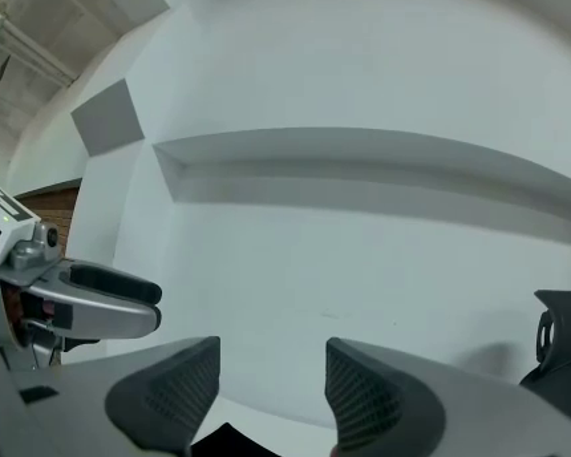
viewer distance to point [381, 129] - 0.408 m
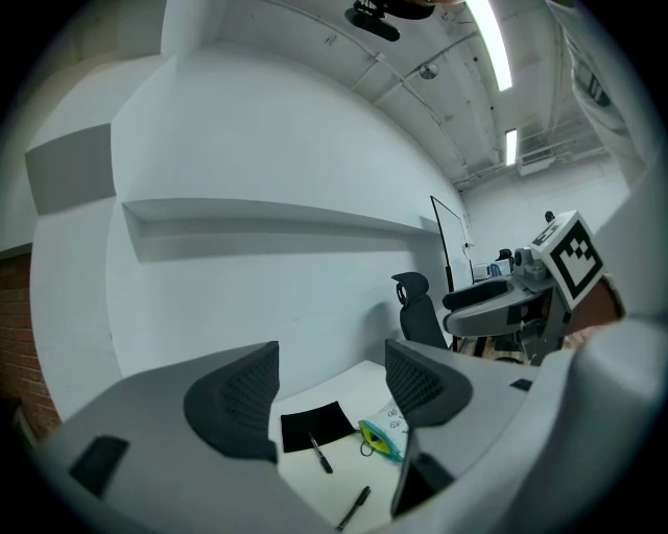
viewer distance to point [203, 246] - 0.479 m
